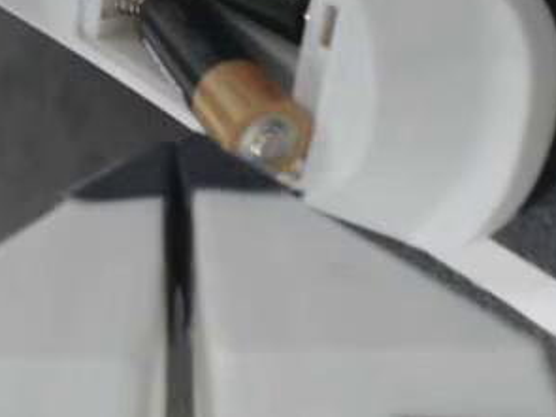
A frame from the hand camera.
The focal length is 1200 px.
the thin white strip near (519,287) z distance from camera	7.8 inches
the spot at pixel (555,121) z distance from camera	7.1 inches
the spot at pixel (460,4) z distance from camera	6.9 inches
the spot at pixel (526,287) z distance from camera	7.8 inches
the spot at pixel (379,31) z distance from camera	6.9 inches
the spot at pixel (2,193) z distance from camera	12.2 inches
